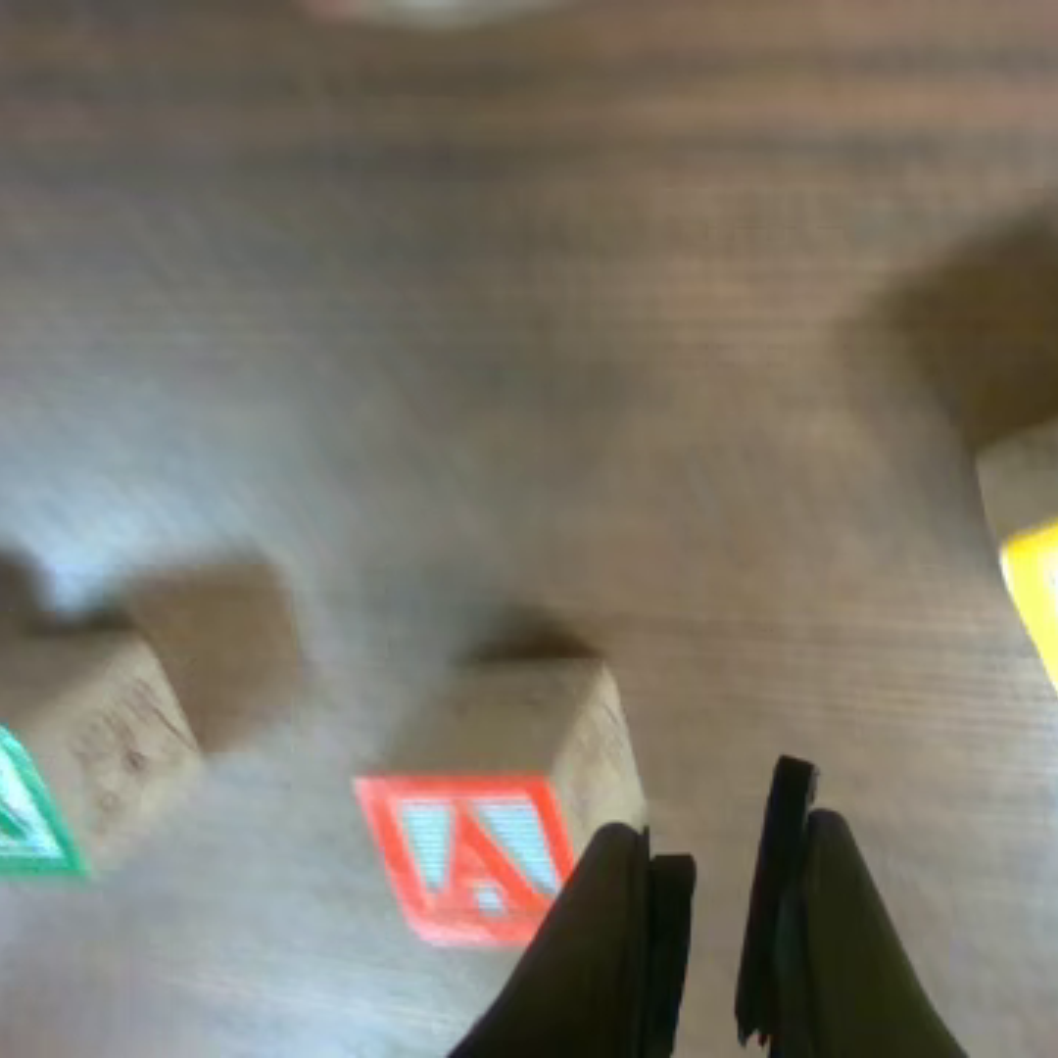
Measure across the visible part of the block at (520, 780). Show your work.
Real size ≈ 4.5 cm
Endpoints: (400, 901), (616, 685)
Apparent size = √((616 - 400)² + (901 - 685)²) = 305 px
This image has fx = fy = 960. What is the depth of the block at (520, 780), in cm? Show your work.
Distance = focal length × real size / apparent size = 960 × 4.5 / 305 = 14.2 cm
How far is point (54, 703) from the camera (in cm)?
15.4
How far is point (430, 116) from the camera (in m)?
0.12
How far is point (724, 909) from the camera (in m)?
0.17
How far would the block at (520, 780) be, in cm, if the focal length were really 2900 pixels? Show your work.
Distance = focal length × real size / apparent size = 2900 × 4.5 / 305 = 42.8 cm
